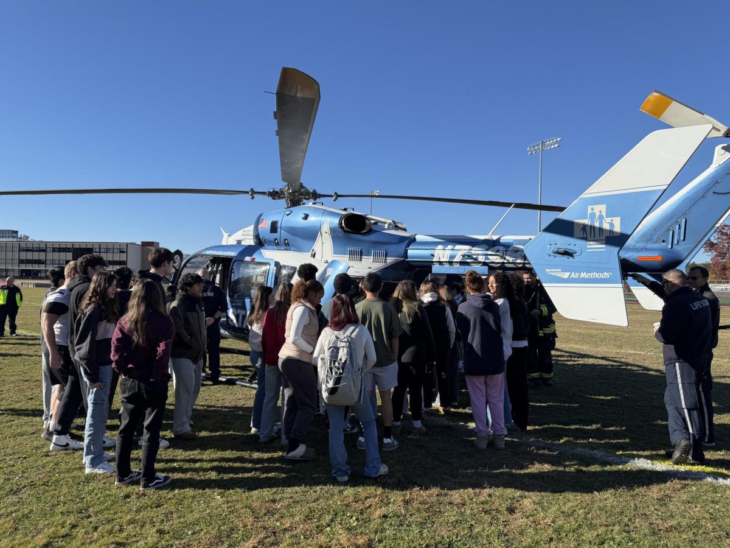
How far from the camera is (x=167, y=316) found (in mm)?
3686

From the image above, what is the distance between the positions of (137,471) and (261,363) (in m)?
1.60

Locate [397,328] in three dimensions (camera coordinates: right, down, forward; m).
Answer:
(0.33, 0.54, 4.45)

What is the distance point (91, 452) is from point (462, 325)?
3753 mm

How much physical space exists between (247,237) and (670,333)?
25.8ft

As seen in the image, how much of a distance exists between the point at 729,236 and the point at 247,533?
54101 mm

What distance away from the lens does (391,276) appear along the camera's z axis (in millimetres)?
7832

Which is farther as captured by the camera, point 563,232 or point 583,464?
point 563,232

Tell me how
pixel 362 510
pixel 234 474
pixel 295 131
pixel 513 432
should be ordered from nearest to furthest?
pixel 362 510 < pixel 234 474 < pixel 513 432 < pixel 295 131

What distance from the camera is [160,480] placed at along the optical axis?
3.71 meters

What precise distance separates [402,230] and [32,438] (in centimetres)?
608

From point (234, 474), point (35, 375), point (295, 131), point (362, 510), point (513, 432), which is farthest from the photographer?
point (35, 375)

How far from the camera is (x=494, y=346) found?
464 cm

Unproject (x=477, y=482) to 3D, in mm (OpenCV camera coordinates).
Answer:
(983, 1825, 3895)

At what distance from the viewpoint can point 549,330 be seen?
25.4ft

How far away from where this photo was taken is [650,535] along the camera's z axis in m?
3.09

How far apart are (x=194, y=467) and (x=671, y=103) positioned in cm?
630

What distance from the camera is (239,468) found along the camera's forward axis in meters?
4.11

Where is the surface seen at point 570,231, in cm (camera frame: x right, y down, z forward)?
(253, -52, 548)

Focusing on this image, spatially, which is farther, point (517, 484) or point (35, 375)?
point (35, 375)

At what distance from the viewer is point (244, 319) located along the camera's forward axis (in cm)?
788

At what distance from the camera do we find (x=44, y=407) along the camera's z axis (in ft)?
16.6

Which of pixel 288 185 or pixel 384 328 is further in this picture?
pixel 288 185
